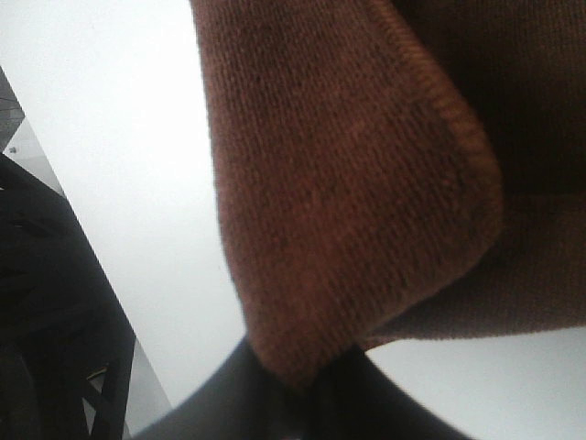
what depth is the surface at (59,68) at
218 mm
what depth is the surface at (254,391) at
72 mm
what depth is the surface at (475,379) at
155 mm
